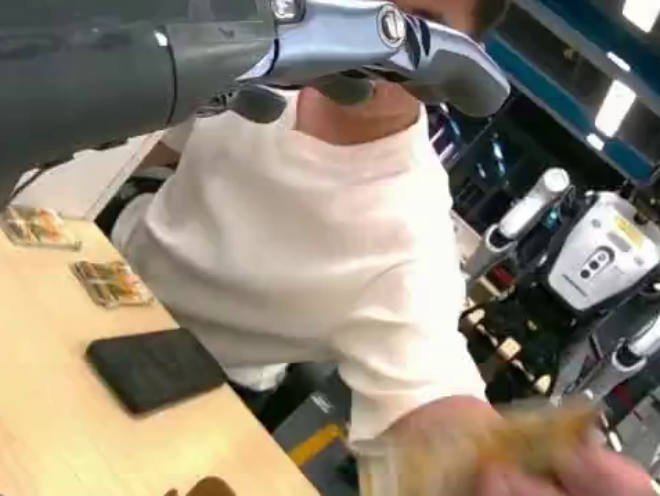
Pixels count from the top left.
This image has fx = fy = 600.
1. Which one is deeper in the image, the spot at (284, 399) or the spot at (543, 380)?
spot at (543, 380)
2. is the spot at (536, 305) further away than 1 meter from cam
yes
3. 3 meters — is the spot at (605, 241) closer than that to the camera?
yes
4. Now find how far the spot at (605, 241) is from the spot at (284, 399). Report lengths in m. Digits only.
1.31
